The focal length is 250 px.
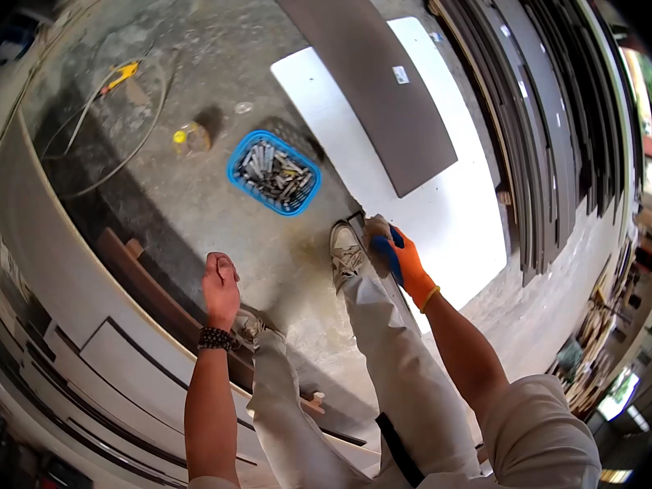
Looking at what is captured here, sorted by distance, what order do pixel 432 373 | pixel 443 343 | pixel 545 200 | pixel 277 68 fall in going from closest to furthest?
pixel 443 343
pixel 432 373
pixel 277 68
pixel 545 200

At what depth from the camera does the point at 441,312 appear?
1.346ft

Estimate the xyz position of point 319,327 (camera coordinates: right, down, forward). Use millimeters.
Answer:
(-27, 346, 1008)

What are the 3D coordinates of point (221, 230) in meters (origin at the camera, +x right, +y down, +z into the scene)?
(-0.349, -0.047, 0.790)

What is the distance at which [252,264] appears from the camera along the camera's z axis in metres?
0.854

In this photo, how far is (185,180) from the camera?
0.706 metres

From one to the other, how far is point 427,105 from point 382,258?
56.8 cm

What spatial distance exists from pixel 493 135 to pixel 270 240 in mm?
1054

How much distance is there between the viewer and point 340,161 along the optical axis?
2.311ft

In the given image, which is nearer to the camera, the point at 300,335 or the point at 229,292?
the point at 229,292

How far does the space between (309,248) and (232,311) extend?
19.94 inches

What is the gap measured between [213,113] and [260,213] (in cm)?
37.8

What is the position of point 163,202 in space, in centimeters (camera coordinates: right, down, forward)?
(-54.3, -14.4, 70.6)

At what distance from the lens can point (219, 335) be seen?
0.379 m

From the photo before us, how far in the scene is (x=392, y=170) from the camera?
2.439 feet

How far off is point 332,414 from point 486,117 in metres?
1.712

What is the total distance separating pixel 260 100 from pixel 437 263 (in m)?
0.865

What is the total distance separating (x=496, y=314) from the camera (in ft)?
4.464

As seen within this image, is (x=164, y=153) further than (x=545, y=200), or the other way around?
(x=545, y=200)

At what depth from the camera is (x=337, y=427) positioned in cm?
127.0

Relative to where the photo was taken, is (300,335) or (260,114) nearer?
(260,114)

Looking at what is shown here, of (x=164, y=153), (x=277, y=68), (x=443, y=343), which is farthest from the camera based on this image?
(x=164, y=153)

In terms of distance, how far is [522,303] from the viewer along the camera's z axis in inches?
56.59
